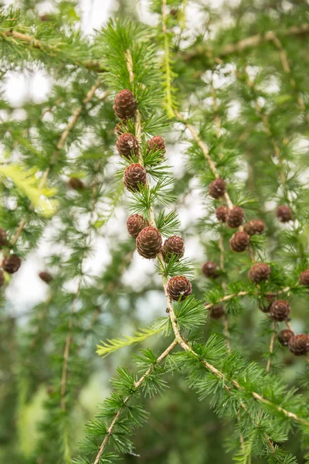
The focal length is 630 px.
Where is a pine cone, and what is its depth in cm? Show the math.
Location: (149, 242)
Edge pixels: (147, 258), (151, 227)
Apparent size = sqrt((151 - 147)^2 + (258 - 227)^2) = 31 px
True size ≈ 2.6 cm
Distance = focal length * true size / apparent size = 630 * 2.6 / 31 = 52.8 cm
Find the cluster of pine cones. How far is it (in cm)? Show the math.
Location: (134, 185)
Edge pixels: (119, 92), (173, 299)
Apparent size = sqrt((173 - 119)^2 + (299 - 92)^2) = 214 px
True size ≈ 18.7 cm
Distance = focal length * true size / apparent size = 630 * 18.7 / 214 = 55.1 cm
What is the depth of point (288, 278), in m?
0.656
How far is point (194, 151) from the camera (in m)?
0.694
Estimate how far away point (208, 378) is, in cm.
52.3
